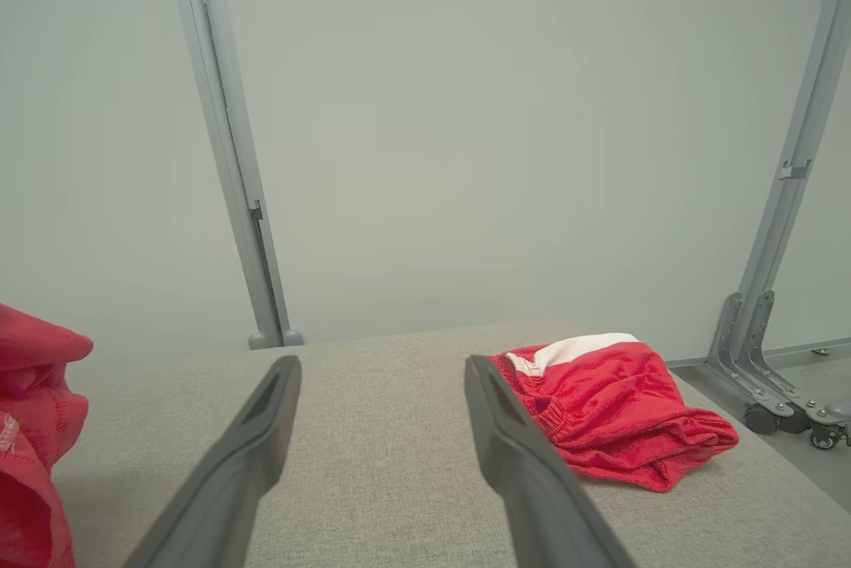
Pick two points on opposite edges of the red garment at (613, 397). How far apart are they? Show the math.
Physical size ≈ 14.3 cm
Opposite edges: (568, 339), (678, 481)
Size in pixels = √((678 - 568)² + (481 - 339)²) = 180 px
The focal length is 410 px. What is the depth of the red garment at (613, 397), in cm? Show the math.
Depth = focal length × physical size / size in pixels = 410 × 14.3 / 180 = 32.6 cm
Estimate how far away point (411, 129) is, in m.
0.681
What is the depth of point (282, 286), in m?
0.798
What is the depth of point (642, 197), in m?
0.749
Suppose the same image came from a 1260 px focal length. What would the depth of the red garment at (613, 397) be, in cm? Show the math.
Depth = focal length × physical size / size in pixels = 1260 × 14.3 / 180 = 100.1 cm
